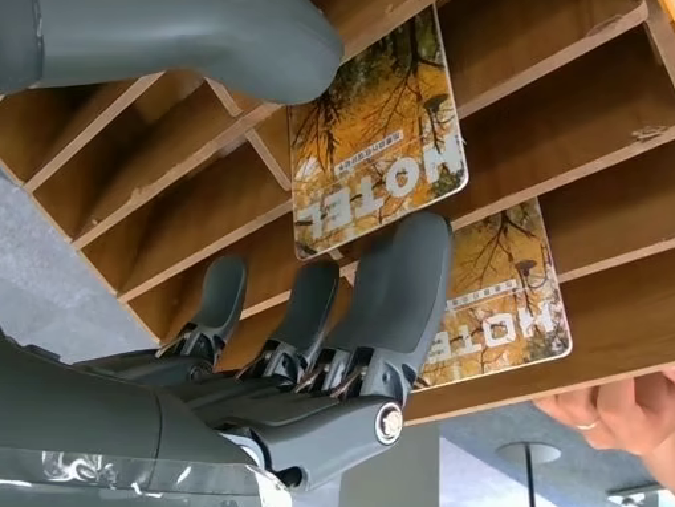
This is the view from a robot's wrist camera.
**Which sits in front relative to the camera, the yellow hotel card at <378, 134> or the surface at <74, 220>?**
The closer one is the yellow hotel card at <378, 134>.

